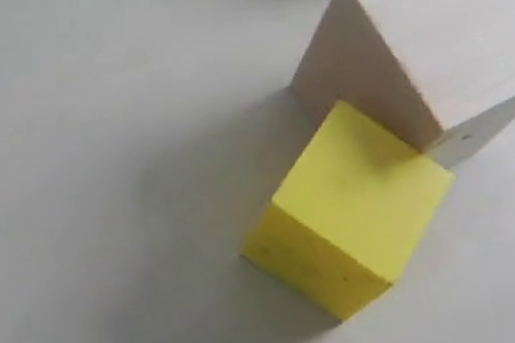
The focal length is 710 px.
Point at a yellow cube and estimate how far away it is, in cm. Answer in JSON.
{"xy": [337, 235], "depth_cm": 28.1}
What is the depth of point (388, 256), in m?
0.283
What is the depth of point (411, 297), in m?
0.350
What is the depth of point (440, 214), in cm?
36.9
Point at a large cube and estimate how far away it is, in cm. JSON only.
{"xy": [437, 47], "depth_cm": 29.7}
